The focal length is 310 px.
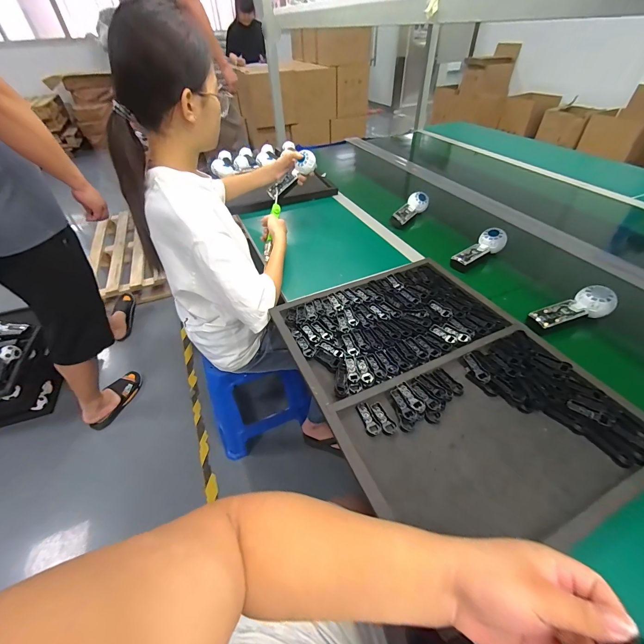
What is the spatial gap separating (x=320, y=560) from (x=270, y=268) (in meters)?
0.580

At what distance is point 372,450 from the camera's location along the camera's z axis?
455mm

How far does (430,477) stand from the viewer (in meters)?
0.422

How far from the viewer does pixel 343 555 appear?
296 millimetres

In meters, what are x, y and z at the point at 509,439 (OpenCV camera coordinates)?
(0.277, 0.173, 0.456)

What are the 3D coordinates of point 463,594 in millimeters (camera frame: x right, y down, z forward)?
(116, 222, 251)

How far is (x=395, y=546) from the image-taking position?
287 millimetres

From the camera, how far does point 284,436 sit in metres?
1.185

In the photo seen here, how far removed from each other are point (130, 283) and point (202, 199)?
4.597ft

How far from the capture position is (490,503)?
0.388 meters

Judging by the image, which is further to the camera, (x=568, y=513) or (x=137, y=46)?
(x=137, y=46)

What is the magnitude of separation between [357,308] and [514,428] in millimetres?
341

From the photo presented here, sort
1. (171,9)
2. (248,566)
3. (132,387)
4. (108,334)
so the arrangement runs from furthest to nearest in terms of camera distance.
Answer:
(132,387) > (108,334) > (171,9) > (248,566)

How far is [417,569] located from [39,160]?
1158 millimetres

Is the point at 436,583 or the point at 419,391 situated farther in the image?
the point at 419,391

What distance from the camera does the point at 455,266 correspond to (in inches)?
30.12

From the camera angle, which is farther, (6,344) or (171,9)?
(6,344)

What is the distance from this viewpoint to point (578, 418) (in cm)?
46.1

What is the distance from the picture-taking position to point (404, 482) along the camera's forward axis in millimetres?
425

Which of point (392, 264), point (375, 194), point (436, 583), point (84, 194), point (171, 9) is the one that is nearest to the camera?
point (436, 583)

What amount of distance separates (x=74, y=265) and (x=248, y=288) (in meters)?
0.761

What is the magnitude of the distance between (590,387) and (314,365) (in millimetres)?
441

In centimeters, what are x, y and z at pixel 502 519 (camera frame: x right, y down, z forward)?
(22.0, 24.0, 37.5)
